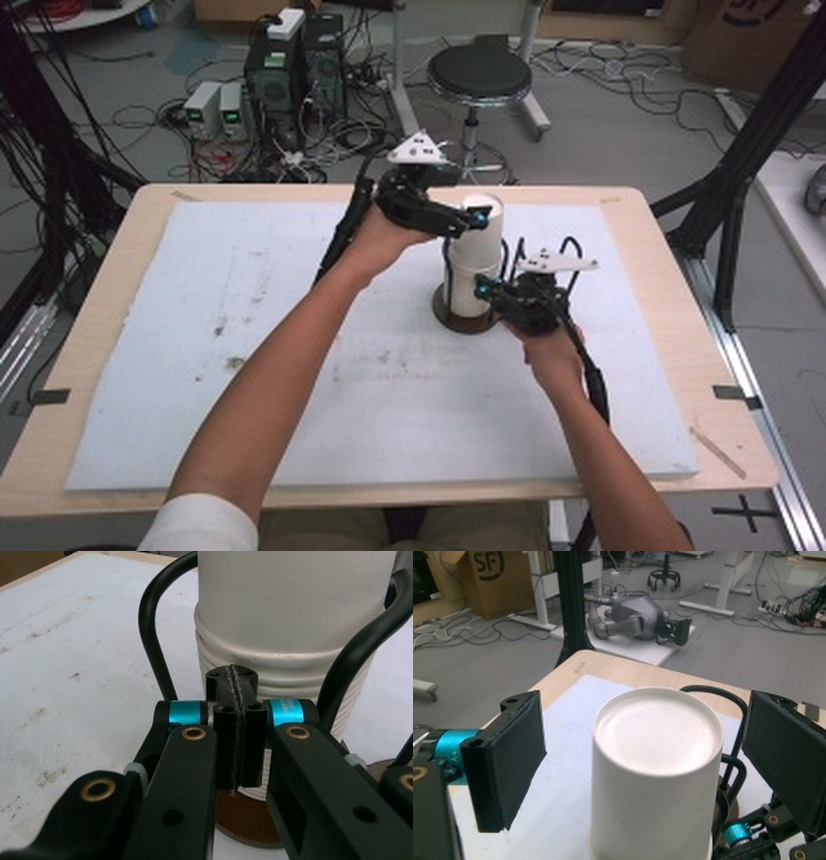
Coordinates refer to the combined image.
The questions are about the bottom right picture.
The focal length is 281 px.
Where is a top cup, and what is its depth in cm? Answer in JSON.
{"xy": [657, 769], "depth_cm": 11.2}
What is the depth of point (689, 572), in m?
3.461
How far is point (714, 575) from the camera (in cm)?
334.3
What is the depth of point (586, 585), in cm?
265.5
